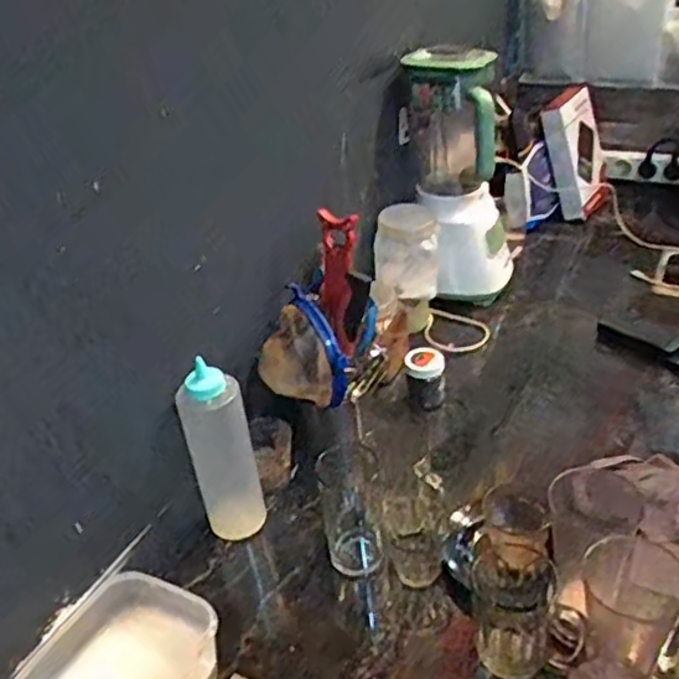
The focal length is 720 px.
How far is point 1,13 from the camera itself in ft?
2.182

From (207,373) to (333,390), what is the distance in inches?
5.78

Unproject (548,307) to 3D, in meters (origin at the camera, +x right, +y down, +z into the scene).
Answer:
(0.362, -0.055, 1.243)

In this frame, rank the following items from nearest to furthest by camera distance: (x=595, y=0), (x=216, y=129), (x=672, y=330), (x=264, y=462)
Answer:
(x=216, y=129)
(x=264, y=462)
(x=672, y=330)
(x=595, y=0)

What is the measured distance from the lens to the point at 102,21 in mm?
695

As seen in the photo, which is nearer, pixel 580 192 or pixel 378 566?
pixel 378 566

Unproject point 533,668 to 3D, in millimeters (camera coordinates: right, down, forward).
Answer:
(182, 309, 675)

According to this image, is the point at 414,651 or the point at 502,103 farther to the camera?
the point at 502,103

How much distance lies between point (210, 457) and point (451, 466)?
35.1 centimetres

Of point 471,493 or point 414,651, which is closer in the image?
point 414,651

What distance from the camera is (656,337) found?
1.139 meters

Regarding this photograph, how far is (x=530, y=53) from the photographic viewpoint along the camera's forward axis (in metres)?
1.687

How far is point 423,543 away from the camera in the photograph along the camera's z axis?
0.790 m

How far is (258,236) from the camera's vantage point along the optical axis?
0.841m

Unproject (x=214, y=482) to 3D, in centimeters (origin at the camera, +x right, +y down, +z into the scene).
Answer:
(-14.4, 16.5, 82.7)

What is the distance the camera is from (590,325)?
1.150m

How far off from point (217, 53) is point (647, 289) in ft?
2.774

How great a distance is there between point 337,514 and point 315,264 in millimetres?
305

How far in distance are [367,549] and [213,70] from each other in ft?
1.810

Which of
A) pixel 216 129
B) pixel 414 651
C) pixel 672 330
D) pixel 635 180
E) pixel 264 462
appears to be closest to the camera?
pixel 414 651

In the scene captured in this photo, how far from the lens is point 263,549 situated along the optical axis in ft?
2.911

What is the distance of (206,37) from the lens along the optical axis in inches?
29.35

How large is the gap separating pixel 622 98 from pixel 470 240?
49.1 cm
